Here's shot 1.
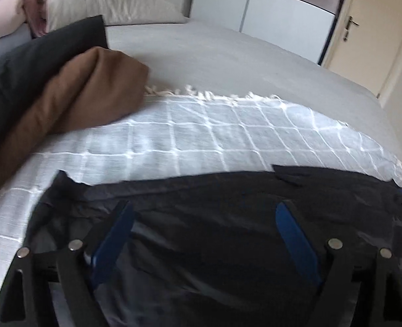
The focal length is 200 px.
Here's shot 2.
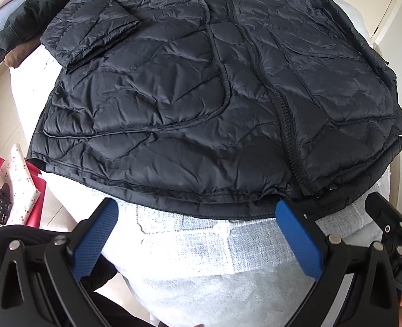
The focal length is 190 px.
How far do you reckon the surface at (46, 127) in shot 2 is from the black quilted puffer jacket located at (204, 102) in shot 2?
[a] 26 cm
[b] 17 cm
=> [b]
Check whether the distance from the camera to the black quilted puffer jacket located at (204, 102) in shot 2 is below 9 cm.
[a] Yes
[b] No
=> [b]
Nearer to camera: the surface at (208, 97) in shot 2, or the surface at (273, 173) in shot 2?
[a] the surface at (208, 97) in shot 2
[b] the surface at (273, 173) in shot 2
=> [b]
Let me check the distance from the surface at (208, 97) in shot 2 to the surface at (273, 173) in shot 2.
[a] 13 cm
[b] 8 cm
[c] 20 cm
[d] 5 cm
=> [b]
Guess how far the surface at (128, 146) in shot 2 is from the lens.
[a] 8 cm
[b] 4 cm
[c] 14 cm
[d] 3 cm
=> [c]
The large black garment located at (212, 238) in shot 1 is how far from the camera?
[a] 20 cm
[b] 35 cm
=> [a]
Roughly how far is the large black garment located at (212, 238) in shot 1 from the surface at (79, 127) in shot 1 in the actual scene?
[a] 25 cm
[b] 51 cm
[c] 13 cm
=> [a]
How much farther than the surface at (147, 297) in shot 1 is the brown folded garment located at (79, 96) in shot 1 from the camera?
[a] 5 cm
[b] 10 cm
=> [b]
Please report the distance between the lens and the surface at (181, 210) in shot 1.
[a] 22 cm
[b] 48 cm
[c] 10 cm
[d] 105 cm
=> [a]
